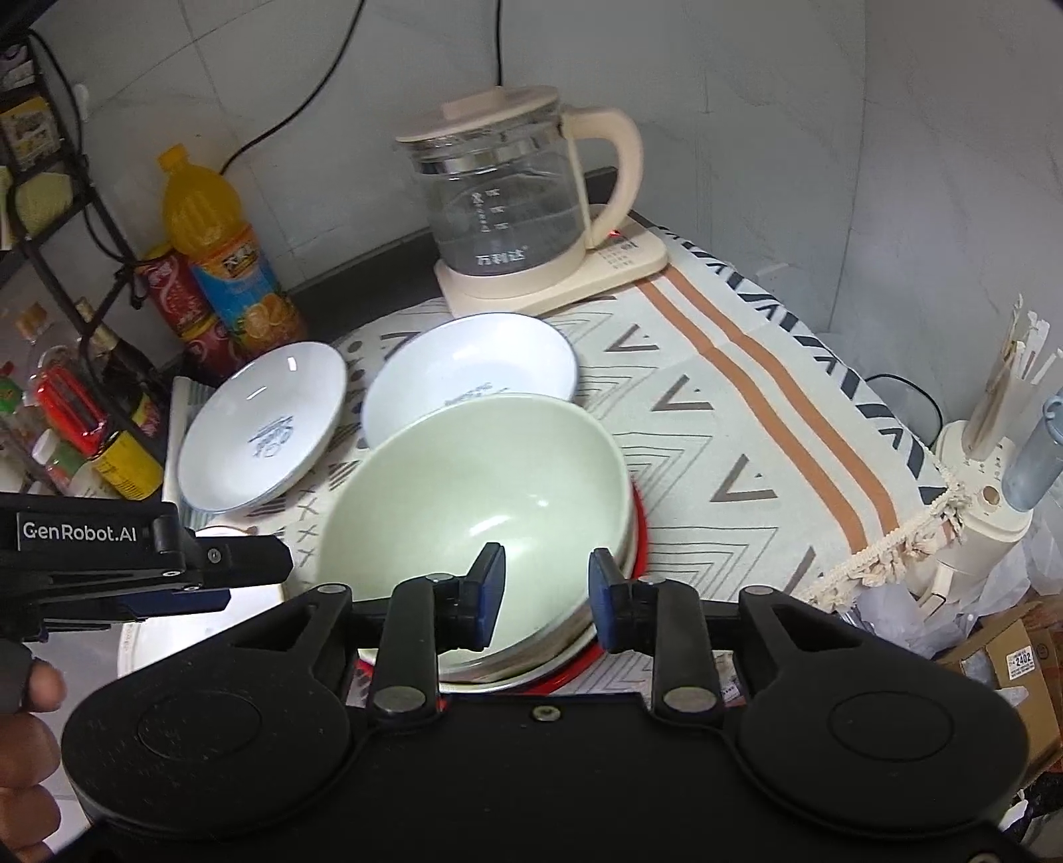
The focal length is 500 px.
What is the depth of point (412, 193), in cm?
50.9
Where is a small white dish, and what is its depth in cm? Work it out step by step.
Pixel: (499, 352)
Endpoints: (366, 394), (570, 345)
Size in pixels = sqrt((570 - 366)^2 + (394 - 345)^2) = 210 px
Physical size: about 16.9 cm
Distance = focal length * physical size / size in pixels = 500 * 16.9 / 210 = 40.2 cm
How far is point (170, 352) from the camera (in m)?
0.472
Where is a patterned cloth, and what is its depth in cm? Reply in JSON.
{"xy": [773, 469], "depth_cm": 31.0}
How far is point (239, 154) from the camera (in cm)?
37.8
